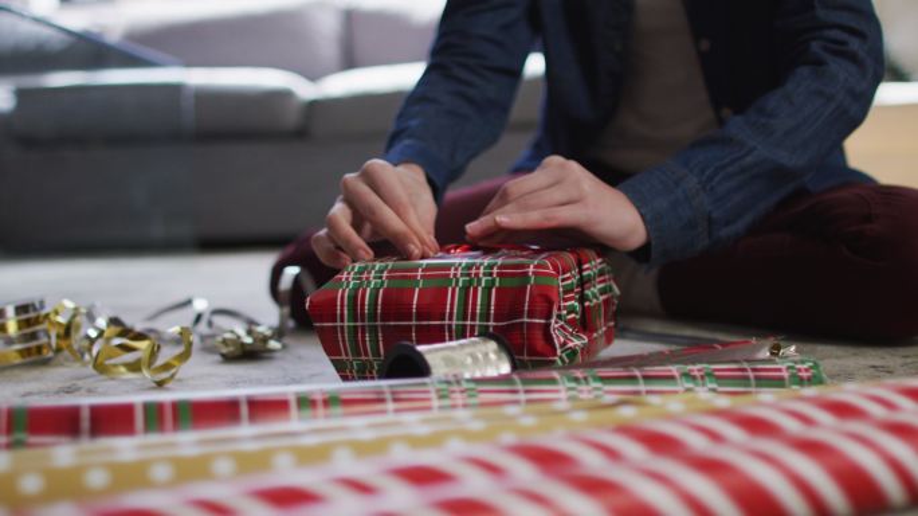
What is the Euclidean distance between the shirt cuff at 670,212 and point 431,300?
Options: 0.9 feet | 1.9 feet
0.9 feet
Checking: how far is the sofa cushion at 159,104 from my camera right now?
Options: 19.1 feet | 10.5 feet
10.5 feet
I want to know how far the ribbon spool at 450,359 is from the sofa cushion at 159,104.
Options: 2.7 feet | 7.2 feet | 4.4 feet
7.2 feet
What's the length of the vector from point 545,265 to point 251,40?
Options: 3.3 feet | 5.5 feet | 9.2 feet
9.2 feet
